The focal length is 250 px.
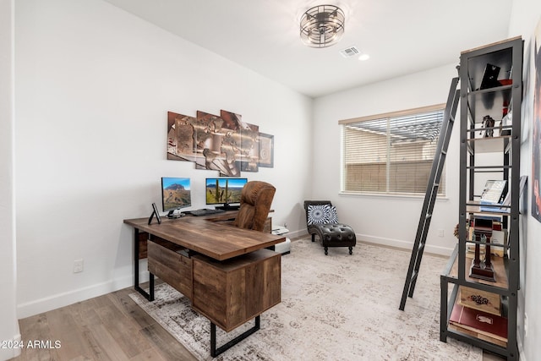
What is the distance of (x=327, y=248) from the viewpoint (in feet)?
12.8

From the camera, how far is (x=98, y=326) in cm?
198

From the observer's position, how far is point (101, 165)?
2.50 m

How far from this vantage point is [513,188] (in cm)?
158

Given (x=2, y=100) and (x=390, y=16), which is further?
(x=390, y=16)

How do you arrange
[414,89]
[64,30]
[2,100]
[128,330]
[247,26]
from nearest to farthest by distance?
[2,100]
[128,330]
[64,30]
[247,26]
[414,89]

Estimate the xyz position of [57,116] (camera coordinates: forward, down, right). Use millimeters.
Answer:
(2246, -577, -1911)

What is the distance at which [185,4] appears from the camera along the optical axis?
2545 mm

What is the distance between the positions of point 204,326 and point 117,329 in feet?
2.20

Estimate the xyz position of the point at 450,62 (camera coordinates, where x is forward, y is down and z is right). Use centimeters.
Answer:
(372, -175, 269)

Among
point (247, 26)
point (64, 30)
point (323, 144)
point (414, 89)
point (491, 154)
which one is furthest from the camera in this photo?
point (323, 144)

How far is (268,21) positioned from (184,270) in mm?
2685

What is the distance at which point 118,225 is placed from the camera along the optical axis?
2.64 meters

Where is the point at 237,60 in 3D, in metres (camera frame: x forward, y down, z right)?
(3.76, -1.80, -0.50)

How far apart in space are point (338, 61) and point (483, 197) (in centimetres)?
265

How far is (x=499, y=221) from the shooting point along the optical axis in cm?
232

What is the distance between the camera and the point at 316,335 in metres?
1.91

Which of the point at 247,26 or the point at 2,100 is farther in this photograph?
the point at 247,26

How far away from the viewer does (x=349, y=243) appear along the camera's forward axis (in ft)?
12.5

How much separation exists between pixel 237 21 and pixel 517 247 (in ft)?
10.4

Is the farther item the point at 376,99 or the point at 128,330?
the point at 376,99

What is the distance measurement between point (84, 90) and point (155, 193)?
121cm

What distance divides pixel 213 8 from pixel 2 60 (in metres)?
1.82
